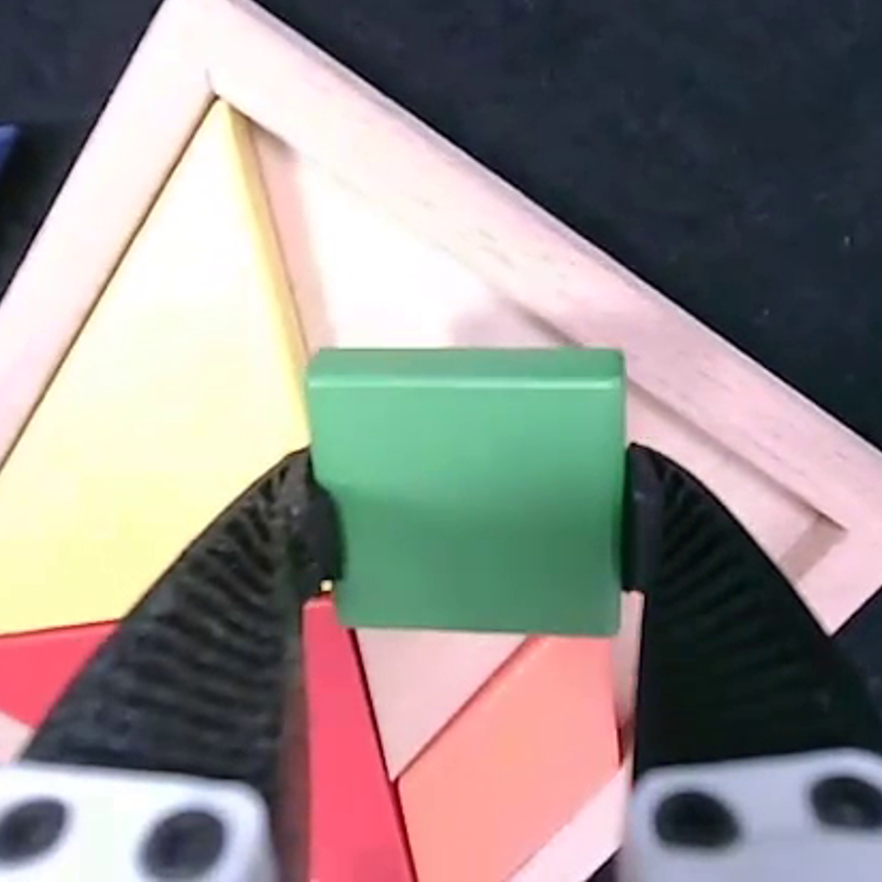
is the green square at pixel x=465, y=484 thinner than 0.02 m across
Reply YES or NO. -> NO
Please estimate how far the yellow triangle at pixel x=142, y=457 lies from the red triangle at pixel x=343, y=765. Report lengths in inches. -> Around 2.5 in.
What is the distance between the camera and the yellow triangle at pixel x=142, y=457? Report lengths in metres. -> Depth: 0.139 m.
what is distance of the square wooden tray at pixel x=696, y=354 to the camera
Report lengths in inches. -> 5.4 in, roughly.
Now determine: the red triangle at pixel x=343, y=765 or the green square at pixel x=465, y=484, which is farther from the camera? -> It would be the red triangle.
